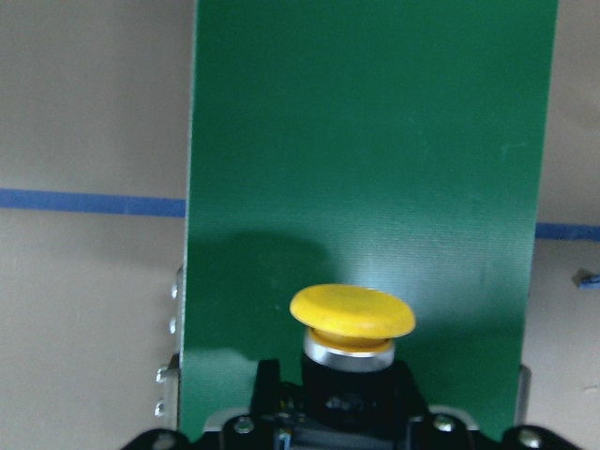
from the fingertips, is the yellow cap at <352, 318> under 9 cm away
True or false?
True
